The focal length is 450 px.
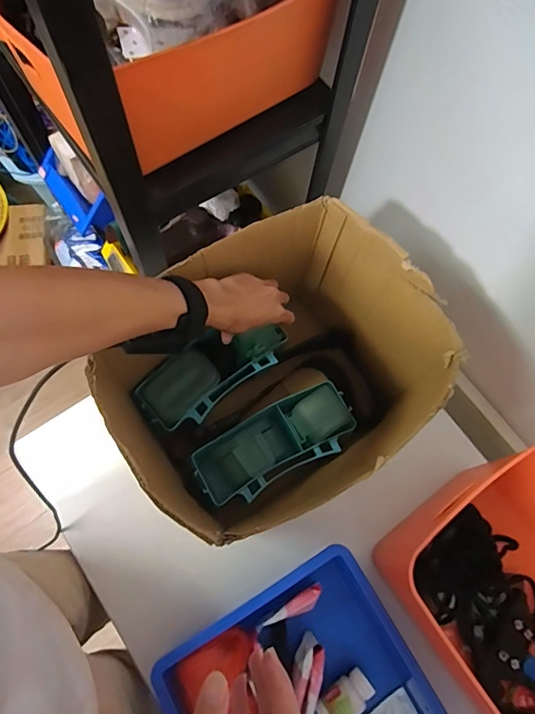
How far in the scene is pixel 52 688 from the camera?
40.2cm

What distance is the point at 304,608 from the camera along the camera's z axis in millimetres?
582

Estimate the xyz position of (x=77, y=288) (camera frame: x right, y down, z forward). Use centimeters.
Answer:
(-12.8, -4.6, 30.1)

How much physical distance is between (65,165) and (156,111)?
1.953ft

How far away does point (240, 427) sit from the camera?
63.8cm

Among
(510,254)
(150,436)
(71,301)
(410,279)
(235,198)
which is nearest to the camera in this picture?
(71,301)

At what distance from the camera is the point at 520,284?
768 millimetres

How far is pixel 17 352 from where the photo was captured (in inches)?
11.21

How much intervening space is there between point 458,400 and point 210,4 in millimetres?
721

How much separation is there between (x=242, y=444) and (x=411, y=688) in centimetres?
40.4

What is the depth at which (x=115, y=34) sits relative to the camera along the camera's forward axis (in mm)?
455

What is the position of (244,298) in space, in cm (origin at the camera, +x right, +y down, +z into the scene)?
(-2.6, -6.6, 50.5)

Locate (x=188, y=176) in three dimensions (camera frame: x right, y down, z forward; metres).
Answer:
(-0.098, -0.224, 0.554)

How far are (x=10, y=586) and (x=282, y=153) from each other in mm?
604

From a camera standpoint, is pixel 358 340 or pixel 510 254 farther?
pixel 510 254

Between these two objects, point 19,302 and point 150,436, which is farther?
point 150,436

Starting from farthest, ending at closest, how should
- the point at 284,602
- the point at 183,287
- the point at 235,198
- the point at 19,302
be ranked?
the point at 235,198 → the point at 284,602 → the point at 183,287 → the point at 19,302

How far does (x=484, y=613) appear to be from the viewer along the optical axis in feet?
2.06

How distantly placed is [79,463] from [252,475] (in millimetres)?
289

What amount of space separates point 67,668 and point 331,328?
1.744ft

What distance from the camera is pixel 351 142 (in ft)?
2.30

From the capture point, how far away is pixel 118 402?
614 mm
